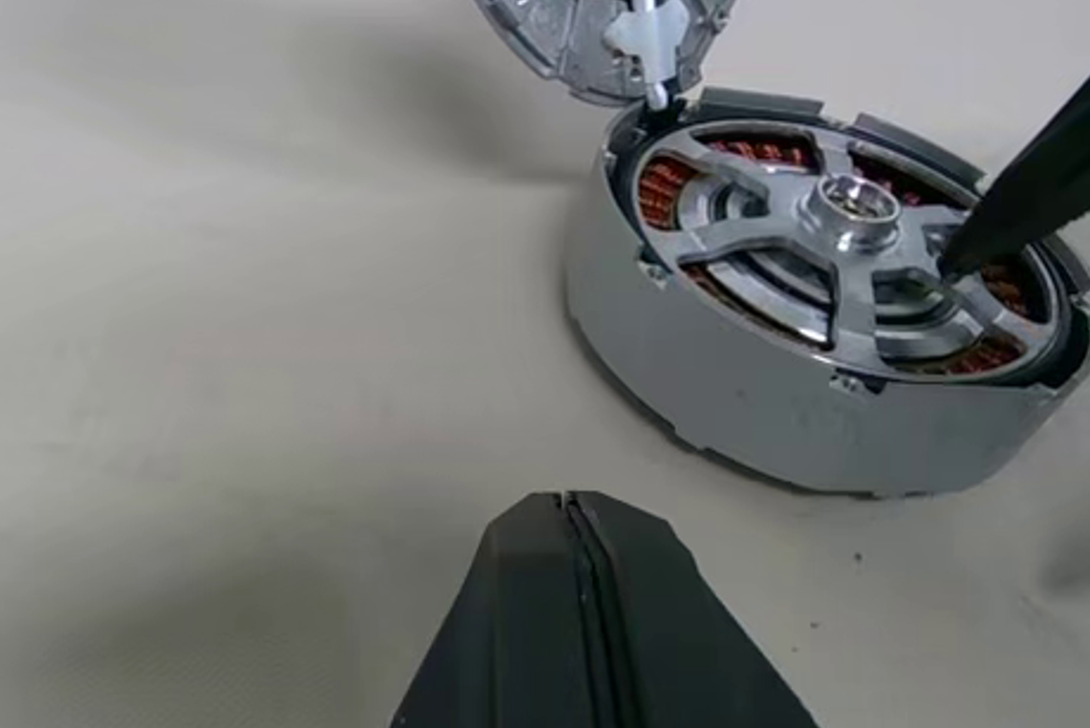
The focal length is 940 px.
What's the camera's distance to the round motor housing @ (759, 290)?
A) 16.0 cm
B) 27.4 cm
A
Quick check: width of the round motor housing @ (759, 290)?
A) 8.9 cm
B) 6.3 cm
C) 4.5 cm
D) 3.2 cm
A
